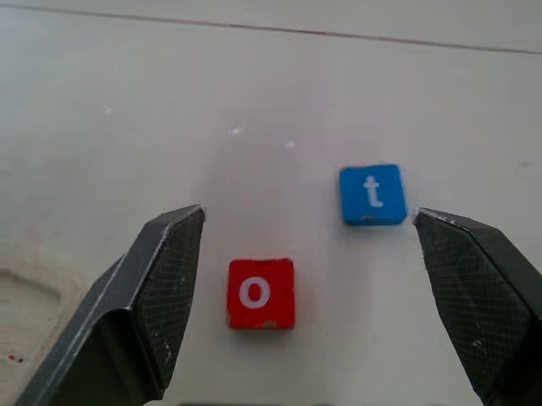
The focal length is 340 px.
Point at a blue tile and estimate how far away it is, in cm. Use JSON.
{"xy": [371, 189], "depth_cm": 17.3}
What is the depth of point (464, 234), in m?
0.075
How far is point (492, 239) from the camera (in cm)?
7.1
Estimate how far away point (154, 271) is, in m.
0.065
